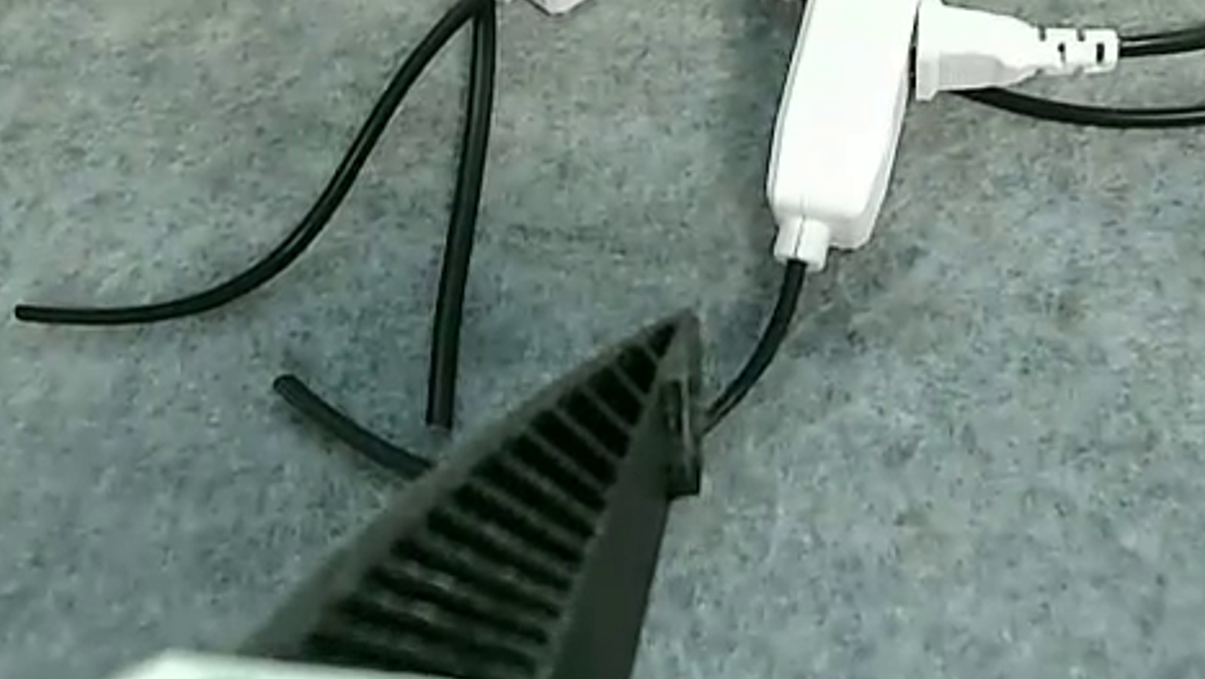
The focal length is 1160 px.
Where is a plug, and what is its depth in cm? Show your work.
Location: (847, 76)
Edges: (783, 106), (898, 132)
Size in pixels = √((898 - 783)² + (132 - 106)²) = 118 px
True size ≈ 2.1 cm
Depth = focal length · true size / size in pixels = 1160 · 2.1 / 118 = 20.6 cm
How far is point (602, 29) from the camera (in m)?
0.259
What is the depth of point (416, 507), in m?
0.096
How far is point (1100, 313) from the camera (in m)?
0.212
